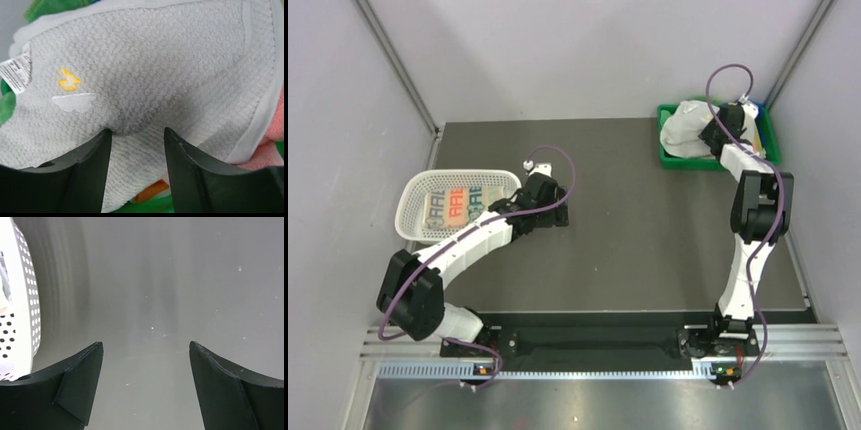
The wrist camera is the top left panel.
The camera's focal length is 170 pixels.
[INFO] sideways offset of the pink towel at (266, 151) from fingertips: right 0.111 metres
